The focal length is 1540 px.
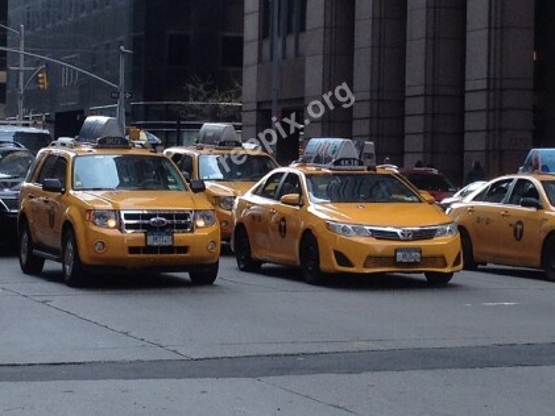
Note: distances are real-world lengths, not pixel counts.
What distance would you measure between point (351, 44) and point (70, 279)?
3577 cm

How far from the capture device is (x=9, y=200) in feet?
79.2

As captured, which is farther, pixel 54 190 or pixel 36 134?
pixel 36 134

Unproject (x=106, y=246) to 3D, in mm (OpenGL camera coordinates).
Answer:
(-2041, -463, -18444)

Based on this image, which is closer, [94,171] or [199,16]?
[94,171]

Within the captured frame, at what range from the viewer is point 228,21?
77781mm

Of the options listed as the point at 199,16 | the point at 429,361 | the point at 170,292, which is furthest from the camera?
the point at 199,16

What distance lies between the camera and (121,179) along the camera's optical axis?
19644 millimetres

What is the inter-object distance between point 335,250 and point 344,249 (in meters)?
0.14

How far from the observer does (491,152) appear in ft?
141

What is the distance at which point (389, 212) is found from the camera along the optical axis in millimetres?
19180

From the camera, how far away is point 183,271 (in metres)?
19.8

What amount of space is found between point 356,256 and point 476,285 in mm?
2107

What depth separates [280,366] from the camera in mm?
12438

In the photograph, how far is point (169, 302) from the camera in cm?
1739

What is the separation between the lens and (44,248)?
66.9ft

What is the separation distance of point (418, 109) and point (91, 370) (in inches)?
1412

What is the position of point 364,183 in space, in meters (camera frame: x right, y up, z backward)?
(1.14, 0.32, -20.13)

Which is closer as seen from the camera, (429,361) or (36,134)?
(429,361)

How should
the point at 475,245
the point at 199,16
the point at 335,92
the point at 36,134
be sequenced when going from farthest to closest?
the point at 199,16
the point at 335,92
the point at 36,134
the point at 475,245

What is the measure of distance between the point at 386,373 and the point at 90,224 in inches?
289

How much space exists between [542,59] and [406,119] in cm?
660

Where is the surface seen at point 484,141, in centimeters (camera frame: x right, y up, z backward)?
(582, 187, -4319)
